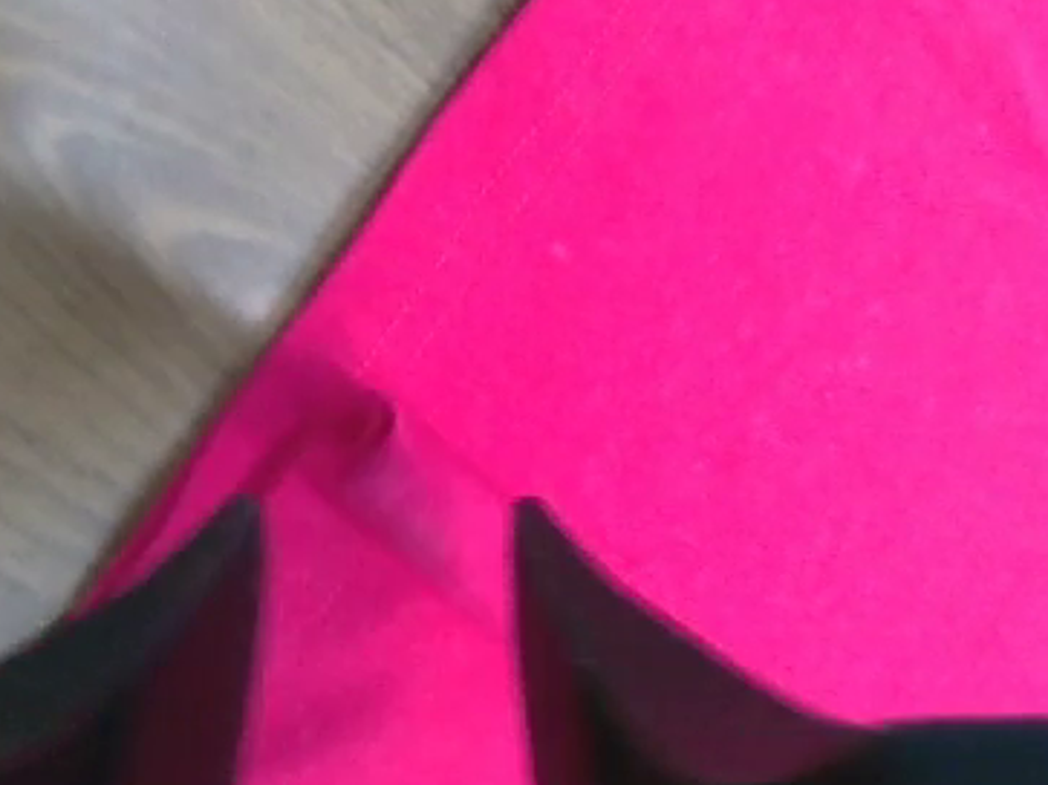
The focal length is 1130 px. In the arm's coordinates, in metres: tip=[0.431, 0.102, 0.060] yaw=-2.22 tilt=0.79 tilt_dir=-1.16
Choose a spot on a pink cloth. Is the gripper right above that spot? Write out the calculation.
Pink cloth: pixel (867, 243)
Spot straight below the gripper: (283, 452)
Gap right in the picture: about 0.124 m
Gap up in the picture: about 0.029 m
Picture right, in the arm's axes = (cos(yaw), sin(yaw)) = (cos(-2.22), sin(-2.22)) = (-0.605, -0.797)
Picture up, in the arm's axes = (-sin(yaw), cos(yaw)) = (0.797, -0.605)
Move = gap right * picture right + gap up * picture up = 0.124 * (-0.605, -0.797) + 0.029 * (0.797, -0.605) = (-0.052, -0.116) m
Goal = tip + move = (0.431, 0.102) + (-0.052, -0.116) = (0.379, -0.014) m
Length of the move = sqrt((-0.052)^2 + (-0.116)^2) = 0.127 m
Lined up (within 0.02 m)? 0.127 >= 0.02, so no
